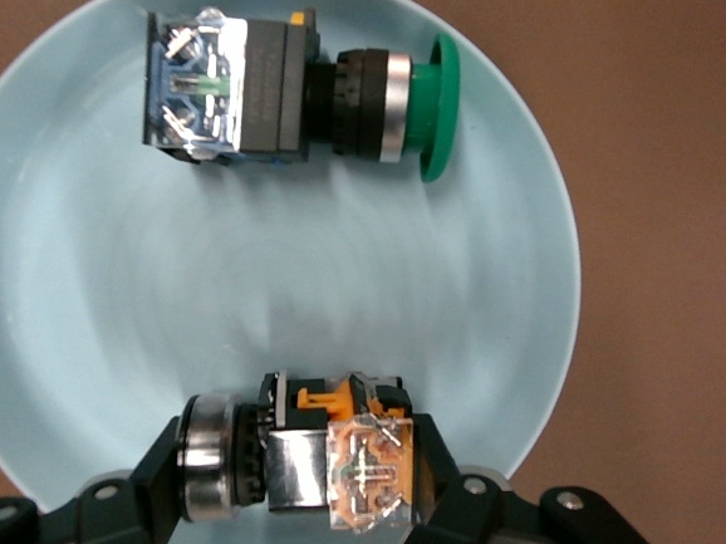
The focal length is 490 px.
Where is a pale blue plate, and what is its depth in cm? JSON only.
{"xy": [79, 322], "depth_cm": 15.6}
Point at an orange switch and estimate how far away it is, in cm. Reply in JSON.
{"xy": [328, 401], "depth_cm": 13.6}
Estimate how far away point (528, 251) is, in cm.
14.9
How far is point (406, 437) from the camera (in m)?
0.129
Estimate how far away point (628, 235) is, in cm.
15.7
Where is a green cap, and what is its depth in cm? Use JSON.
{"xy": [441, 107], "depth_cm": 12.0}
